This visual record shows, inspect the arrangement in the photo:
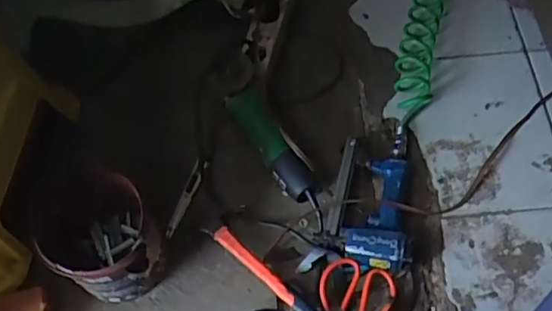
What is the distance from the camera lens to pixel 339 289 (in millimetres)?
857

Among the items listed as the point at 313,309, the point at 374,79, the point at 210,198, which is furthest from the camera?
the point at 374,79

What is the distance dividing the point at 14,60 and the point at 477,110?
71.7 cm

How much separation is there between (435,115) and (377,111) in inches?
3.82

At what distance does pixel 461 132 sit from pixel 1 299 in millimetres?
742

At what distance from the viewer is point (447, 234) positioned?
0.859 metres

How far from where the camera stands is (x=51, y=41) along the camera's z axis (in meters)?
1.047

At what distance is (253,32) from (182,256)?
0.449 metres

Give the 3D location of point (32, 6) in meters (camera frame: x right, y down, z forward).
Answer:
(-0.409, -0.250, 0.995)

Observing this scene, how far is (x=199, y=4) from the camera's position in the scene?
1.014 m

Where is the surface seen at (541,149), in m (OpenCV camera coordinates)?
(0.424, -0.010, 0.914)

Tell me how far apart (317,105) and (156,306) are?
437mm

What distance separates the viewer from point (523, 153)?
914mm

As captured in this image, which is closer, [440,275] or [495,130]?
[440,275]

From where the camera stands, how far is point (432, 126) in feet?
3.129

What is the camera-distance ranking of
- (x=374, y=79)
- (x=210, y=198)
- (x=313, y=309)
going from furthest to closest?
1. (x=374, y=79)
2. (x=210, y=198)
3. (x=313, y=309)

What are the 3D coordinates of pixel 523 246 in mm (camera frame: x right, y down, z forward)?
(363, 133, 839)

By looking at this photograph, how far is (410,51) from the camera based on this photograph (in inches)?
40.28

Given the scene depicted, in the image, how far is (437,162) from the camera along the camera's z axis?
914mm

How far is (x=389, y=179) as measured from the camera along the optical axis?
2.923ft

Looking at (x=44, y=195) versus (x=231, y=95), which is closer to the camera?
(x=44, y=195)

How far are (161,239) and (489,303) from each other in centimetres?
46.9

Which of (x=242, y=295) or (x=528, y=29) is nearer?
(x=242, y=295)
